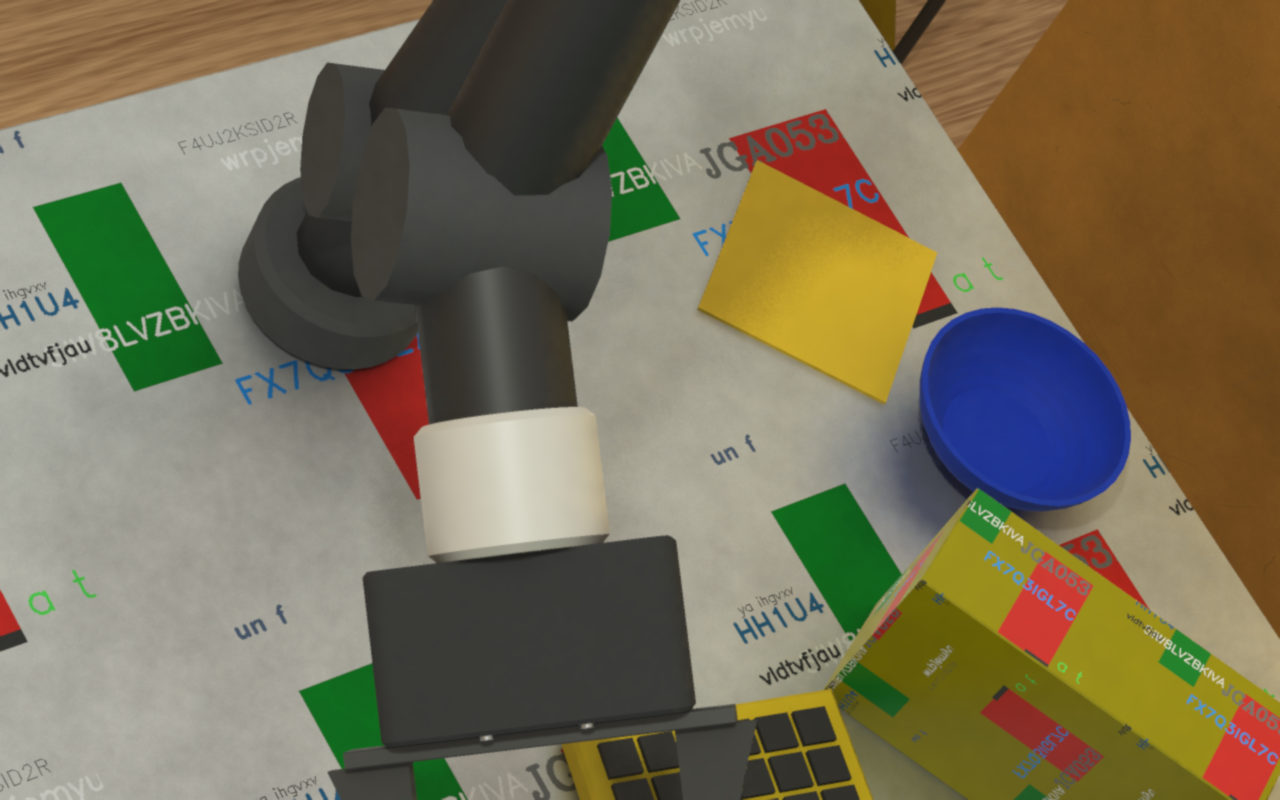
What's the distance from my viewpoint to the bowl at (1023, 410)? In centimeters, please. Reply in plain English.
That's 165 centimeters.
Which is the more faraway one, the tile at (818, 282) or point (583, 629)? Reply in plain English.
The tile at (818, 282) is deeper.
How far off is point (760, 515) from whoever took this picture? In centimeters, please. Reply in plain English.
The camera is 157 centimeters from point (760, 515).
